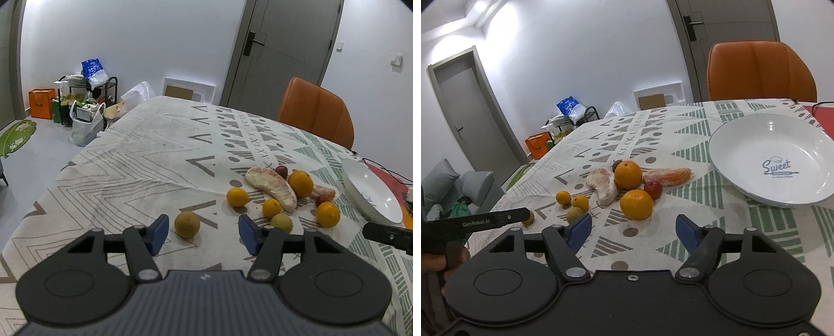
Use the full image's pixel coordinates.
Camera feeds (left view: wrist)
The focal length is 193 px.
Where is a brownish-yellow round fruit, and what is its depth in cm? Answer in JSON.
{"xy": [187, 224], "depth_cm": 17.6}
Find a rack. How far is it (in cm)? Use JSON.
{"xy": [116, 89], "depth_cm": 157.9}
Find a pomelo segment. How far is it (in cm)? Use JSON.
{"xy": [271, 187], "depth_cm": 26.3}
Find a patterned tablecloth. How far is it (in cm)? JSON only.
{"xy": [144, 165], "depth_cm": 25.3}
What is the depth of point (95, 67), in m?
1.354
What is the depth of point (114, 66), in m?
1.465
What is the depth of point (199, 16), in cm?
120.9
